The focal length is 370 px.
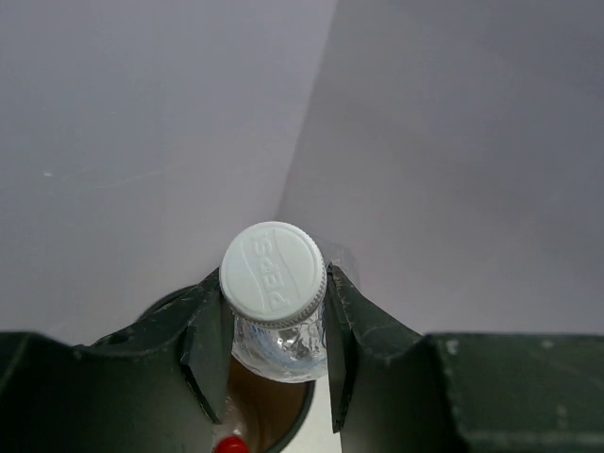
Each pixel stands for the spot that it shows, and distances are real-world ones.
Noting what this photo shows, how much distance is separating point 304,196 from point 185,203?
10.64 inches

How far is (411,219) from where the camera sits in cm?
60.6

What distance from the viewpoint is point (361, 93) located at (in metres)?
0.557

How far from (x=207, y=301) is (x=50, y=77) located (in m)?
0.292

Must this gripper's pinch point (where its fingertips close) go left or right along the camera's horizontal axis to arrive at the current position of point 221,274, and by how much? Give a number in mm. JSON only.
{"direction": "left", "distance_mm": 18}

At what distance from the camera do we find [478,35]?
0.434 m

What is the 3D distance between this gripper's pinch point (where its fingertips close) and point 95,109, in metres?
0.289

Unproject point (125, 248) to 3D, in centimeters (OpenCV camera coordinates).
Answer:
(-22.2, 2.4, 48.2)

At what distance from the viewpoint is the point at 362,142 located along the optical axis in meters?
0.596

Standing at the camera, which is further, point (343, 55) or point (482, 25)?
point (343, 55)

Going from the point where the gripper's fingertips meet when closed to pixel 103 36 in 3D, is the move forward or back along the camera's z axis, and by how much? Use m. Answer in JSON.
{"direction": "forward", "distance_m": 0.156}

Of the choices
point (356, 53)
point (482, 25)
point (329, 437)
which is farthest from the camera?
point (329, 437)

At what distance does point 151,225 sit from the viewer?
49.7 centimetres

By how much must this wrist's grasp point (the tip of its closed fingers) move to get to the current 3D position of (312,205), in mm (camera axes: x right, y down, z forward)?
(41, -65, 579)

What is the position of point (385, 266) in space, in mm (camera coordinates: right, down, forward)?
(168, 68, 687)

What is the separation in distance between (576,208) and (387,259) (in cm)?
29.7

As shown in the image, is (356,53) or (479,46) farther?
(356,53)

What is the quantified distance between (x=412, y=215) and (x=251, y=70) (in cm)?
33.3

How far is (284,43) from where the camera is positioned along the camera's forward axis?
0.494m

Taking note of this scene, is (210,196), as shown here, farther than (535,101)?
Yes

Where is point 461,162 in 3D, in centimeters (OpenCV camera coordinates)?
(23.2, -9.4, 51.4)

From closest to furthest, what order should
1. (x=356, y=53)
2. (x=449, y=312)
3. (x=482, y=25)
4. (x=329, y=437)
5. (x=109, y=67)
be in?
(x=109, y=67)
(x=482, y=25)
(x=356, y=53)
(x=329, y=437)
(x=449, y=312)

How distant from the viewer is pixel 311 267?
0.117m

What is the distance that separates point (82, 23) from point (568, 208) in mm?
554

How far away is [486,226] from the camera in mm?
535

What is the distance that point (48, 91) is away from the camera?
0.972ft

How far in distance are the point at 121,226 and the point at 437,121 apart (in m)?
0.438
